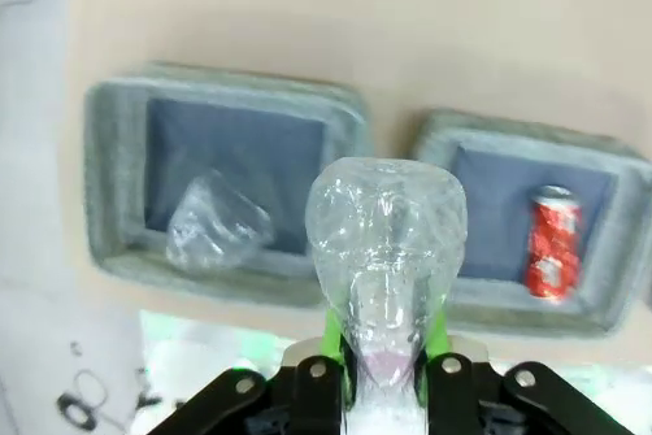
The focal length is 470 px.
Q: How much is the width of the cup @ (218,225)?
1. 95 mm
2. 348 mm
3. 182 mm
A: 1
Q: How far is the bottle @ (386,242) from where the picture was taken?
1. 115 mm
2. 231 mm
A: 1
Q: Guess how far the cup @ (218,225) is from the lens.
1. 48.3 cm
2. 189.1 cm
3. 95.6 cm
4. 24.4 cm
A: 1
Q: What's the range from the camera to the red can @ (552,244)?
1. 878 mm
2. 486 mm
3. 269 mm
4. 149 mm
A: 2
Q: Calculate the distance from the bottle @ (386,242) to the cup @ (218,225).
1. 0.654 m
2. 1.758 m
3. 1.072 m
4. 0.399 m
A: 4
